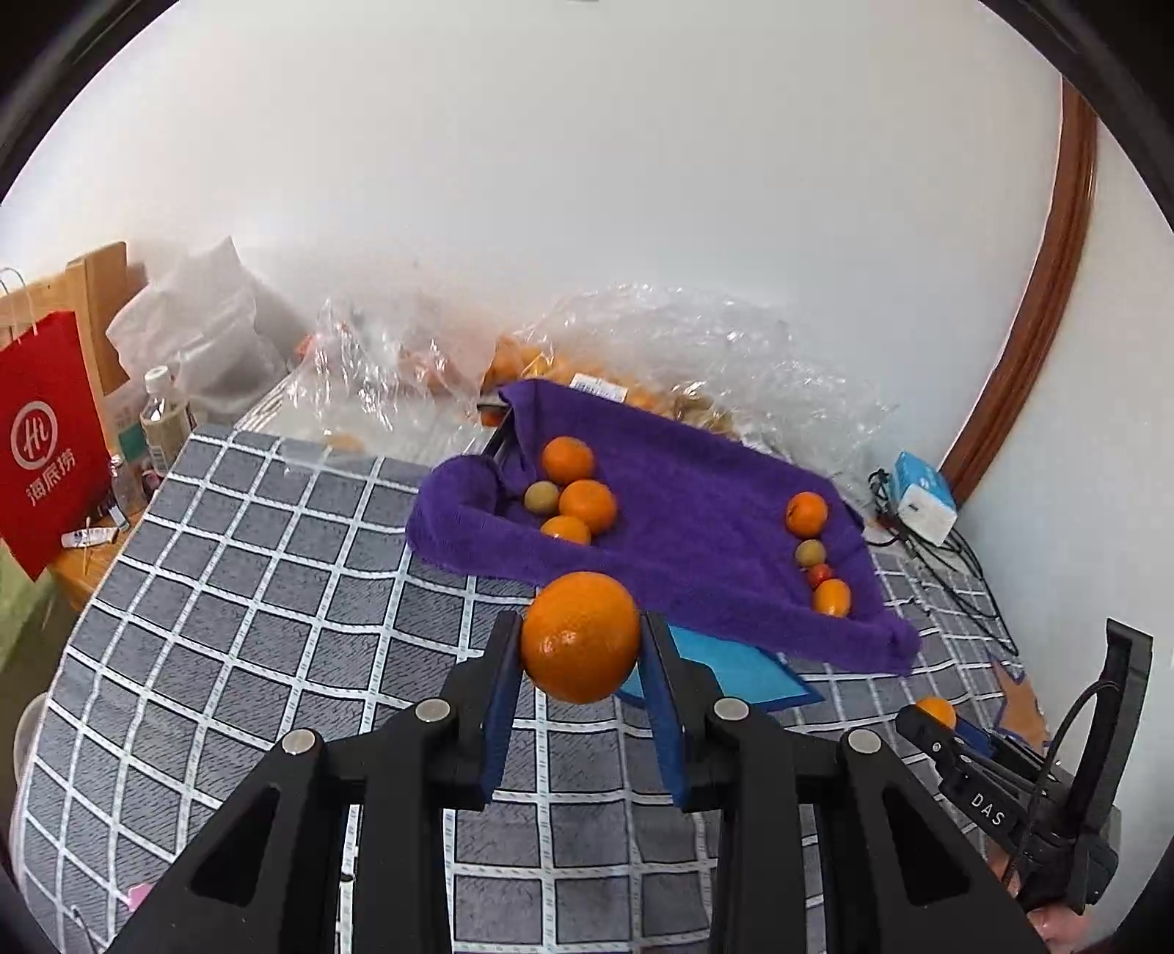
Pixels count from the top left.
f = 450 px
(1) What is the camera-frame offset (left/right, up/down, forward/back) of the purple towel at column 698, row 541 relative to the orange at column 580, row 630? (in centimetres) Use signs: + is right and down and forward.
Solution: (9, 0, 24)
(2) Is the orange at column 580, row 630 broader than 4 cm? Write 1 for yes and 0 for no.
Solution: 0
